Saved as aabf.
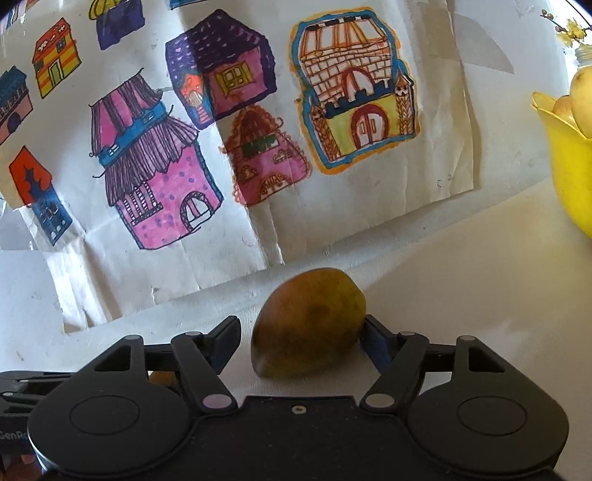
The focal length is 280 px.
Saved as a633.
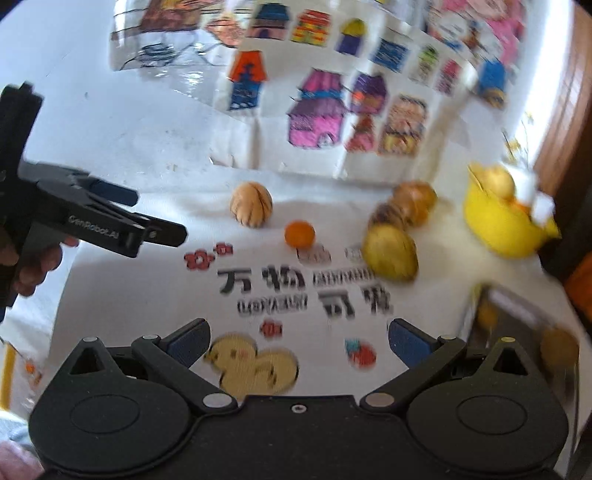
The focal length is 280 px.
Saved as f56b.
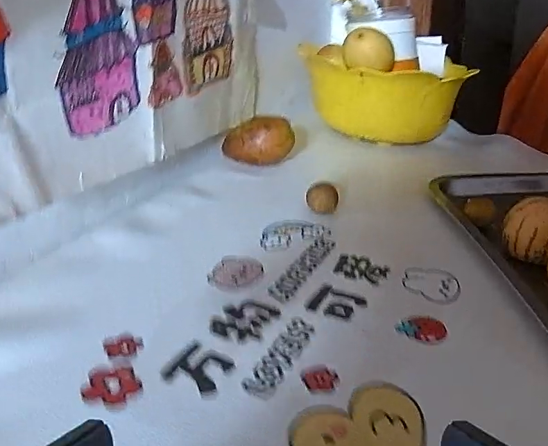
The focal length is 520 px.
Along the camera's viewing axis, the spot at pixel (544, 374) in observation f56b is 255 millimeters out.
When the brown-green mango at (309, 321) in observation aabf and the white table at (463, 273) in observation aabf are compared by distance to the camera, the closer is the brown-green mango.
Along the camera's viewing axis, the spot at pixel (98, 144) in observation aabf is 130 millimeters out.
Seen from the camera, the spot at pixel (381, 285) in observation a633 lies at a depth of 293 millimeters.
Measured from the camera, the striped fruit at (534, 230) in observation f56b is 347 millimeters away.
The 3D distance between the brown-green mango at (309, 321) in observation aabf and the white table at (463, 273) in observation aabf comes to 124 millimeters.
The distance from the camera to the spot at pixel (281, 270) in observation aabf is 202 millimeters.
